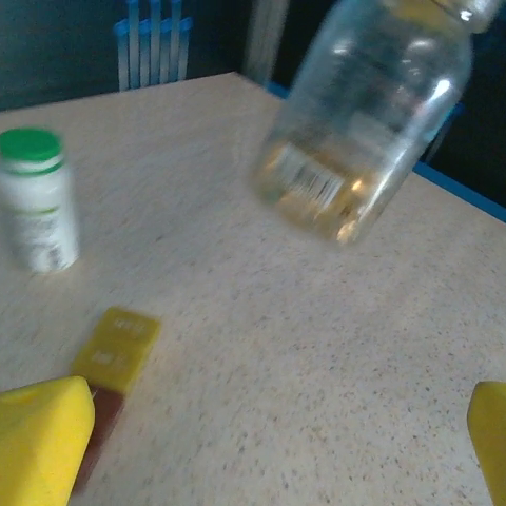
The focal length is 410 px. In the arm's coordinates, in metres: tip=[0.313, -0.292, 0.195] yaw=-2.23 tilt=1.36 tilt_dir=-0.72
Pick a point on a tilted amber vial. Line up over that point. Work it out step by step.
Tilted amber vial: pixel (368, 127)
Where the gripper would land: below the picture
Gap right in the picture ~ 0.019 m
Gap up in the picture ~ 0.072 m
Picture right, in the arm's axes = (cos(yaw), sin(yaw)) = (cos(-2.23), sin(-2.23)) = (-0.612, -0.790)
Picture up, in the arm's axes = (-sin(yaw), cos(yaw)) = (0.790, -0.612)
Move = gap right * picture right + gap up * picture up = 0.019 * (-0.612, -0.790) + 0.072 * (0.790, -0.612) = (0.045, -0.059) m
Target = tip + move = (0.313, -0.292) + (0.045, -0.059) = (0.358, -0.351) m
Length of the move = sqrt(0.045**2 + (-0.059)**2) = 0.074 m
Lined up before the move (within 0.02 m)? 0.074 >= 0.02, so no
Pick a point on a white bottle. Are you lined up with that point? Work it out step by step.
White bottle: pixel (36, 201)
Where the gripper would land: below the picture
Gap right in the picture ~ -0.148 m
Gap up in the picture ~ 0.186 m
Picture right, in the arm's axes = (cos(yaw), sin(yaw)) = (cos(-2.23), sin(-2.23)) = (-0.612, -0.790)
Picture up, in the arm's axes = (-sin(yaw), cos(yaw)) = (0.790, -0.612)
Move = gap right * picture right + gap up * picture up = -0.148 * (-0.612, -0.790) + 0.186 * (0.790, -0.612) = (0.238, 0.003) m
Target = tip + move = (0.313, -0.292) + (0.238, 0.003) = (0.551, -0.289) m
Length of the move = sqrt(0.238**2 + 0.003**2) = 0.238 m
Lined up (within 0.02 m)? 0.238 >= 0.02, so no
